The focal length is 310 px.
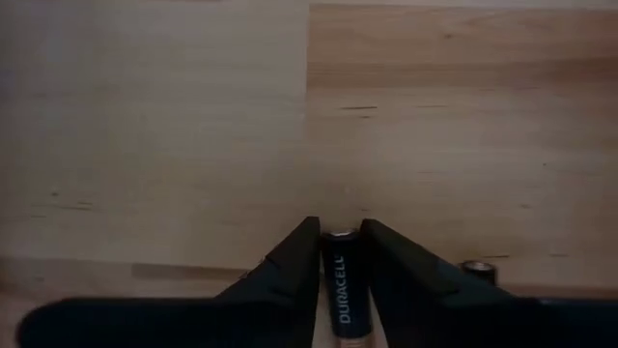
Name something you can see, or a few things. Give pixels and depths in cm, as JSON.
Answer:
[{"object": "black-and-copper battery", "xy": [340, 284], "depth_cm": 9.2}]

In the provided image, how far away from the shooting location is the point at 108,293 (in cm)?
11.1

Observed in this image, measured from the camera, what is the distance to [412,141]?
3.94 inches

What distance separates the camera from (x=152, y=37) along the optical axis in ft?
0.335

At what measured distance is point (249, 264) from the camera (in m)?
0.107

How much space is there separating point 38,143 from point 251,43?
83 millimetres

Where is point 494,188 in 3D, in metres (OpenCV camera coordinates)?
(0.059, 0.004, 0.100)

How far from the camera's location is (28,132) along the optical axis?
10.8cm

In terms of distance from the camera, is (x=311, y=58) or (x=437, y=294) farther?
(x=311, y=58)

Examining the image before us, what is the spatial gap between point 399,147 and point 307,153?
0.030 metres

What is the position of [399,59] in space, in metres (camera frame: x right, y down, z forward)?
(0.028, -0.037, 0.098)

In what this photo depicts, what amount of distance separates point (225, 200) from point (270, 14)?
0.062 meters

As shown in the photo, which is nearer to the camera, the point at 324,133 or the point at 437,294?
the point at 437,294

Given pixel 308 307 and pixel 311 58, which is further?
pixel 311 58

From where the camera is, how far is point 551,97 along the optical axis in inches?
3.79

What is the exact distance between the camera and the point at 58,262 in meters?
0.111

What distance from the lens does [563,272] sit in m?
0.101
